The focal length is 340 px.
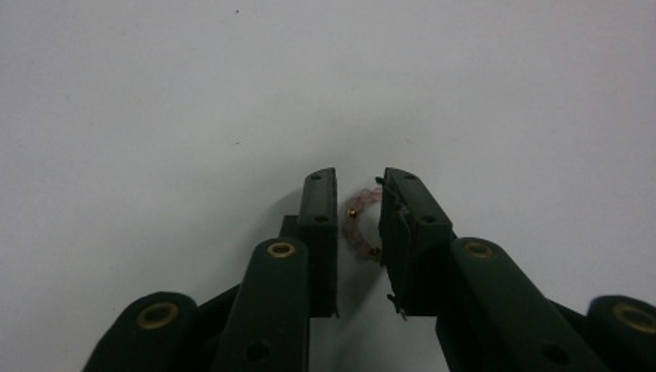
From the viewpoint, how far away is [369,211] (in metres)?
0.111

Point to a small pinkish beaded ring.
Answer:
[359,225]

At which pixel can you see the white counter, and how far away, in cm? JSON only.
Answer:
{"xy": [155, 93], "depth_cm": 12.8}

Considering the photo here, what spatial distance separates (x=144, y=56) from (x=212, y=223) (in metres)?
0.080

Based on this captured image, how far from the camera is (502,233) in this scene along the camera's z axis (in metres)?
0.109

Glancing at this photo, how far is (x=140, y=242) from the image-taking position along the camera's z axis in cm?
10.5

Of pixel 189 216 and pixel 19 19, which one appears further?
pixel 19 19

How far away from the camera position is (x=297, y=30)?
5.62 inches

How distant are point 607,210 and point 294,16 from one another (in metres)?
0.141

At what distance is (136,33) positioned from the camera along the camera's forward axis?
0.462 ft

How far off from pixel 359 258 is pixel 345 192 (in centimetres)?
2.2

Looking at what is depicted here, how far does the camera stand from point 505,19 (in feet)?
0.484

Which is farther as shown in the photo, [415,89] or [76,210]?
[415,89]

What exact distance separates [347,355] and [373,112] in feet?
0.273

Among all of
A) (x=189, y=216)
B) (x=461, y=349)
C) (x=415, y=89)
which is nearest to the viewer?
(x=461, y=349)

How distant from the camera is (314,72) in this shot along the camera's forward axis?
134mm

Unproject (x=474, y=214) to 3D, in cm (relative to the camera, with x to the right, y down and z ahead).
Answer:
(4.9, 1.0, 11.1)

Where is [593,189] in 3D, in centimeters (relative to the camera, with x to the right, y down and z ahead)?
(9.3, 0.2, 11.6)

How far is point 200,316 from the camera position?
0.197 ft
